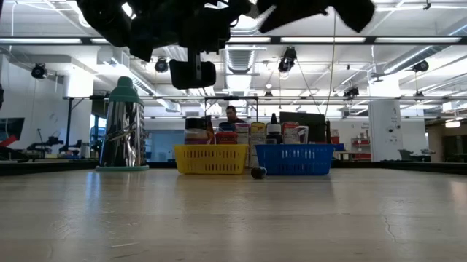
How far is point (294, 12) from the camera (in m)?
0.278
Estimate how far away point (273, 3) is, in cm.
30.9
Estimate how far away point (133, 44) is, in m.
0.381
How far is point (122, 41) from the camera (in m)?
0.397
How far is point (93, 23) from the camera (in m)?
0.355
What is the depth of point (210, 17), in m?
0.279
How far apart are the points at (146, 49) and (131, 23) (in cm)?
4.3
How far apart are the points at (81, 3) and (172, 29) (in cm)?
16.9
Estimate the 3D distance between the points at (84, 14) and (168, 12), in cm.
15.0
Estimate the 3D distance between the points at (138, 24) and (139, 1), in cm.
5.6
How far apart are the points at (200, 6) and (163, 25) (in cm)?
5.8
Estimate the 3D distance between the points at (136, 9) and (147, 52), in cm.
6.7
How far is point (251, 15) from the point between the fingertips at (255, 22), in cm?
1.4
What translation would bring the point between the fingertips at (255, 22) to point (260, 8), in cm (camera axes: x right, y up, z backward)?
0.7, 1.9, 0.0
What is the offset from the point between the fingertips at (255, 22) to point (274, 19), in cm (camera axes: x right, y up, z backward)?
2.0, -0.7, 2.5
